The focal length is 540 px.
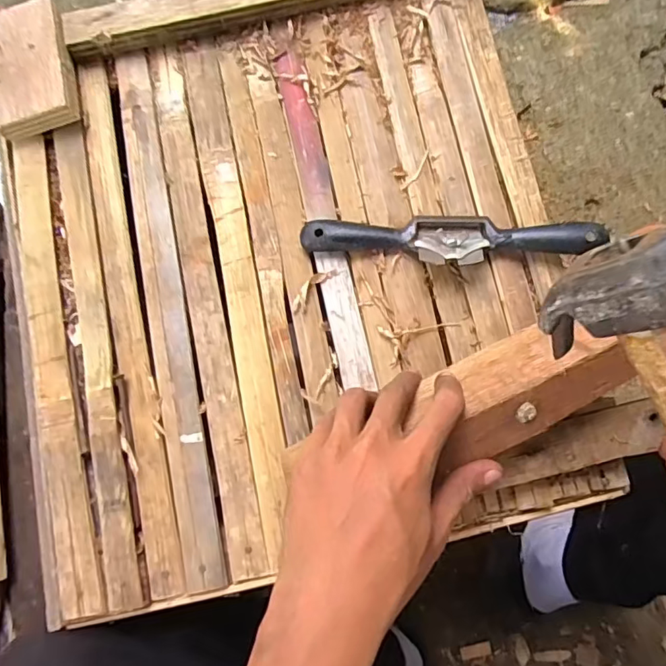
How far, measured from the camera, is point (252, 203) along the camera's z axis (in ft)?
1.278

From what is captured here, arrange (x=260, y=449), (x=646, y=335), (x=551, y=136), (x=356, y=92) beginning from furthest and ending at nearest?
1. (x=551, y=136)
2. (x=356, y=92)
3. (x=260, y=449)
4. (x=646, y=335)

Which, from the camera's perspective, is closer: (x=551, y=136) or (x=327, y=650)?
(x=327, y=650)

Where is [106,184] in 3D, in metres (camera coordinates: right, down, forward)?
(-0.161, -0.105, 0.392)

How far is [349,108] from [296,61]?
0.179 feet

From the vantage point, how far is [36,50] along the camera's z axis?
391 mm

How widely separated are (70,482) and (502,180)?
35.8cm

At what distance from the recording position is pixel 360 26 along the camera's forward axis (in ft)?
1.347

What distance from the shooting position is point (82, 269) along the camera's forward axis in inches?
14.89

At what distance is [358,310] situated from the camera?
37.2 centimetres

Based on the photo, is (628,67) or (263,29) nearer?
(263,29)

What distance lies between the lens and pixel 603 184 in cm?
79.2

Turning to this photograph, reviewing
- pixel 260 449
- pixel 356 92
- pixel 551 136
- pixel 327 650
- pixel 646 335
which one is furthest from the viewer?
pixel 551 136

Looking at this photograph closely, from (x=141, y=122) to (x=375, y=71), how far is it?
0.175 m

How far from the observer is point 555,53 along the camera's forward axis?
84.2cm

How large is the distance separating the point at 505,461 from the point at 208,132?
0.310 m

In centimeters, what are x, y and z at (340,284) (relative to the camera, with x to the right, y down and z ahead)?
(0.5, -3.4, 37.3)

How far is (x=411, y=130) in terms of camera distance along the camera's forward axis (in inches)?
15.50

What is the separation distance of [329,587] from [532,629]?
0.593 m

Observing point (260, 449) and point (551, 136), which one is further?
point (551, 136)

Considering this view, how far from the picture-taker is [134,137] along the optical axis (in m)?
0.398

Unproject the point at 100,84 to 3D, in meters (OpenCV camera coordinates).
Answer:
(-0.171, -0.183, 0.409)

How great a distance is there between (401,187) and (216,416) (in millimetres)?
206
